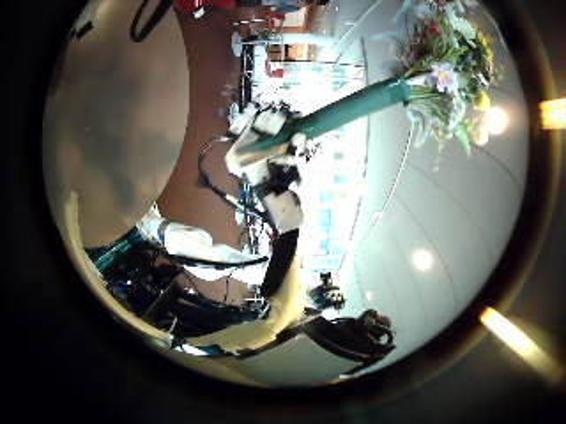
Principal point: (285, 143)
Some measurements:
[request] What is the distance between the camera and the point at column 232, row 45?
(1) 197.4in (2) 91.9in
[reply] 2
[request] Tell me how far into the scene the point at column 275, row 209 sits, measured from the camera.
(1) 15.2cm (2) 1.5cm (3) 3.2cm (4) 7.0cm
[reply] 1
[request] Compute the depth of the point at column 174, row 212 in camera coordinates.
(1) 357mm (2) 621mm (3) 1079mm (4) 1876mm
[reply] 3
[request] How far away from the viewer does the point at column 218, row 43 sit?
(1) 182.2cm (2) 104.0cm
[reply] 1
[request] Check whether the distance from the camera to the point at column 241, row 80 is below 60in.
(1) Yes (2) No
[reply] 2
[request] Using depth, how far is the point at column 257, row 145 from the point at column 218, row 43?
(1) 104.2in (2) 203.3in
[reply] 1
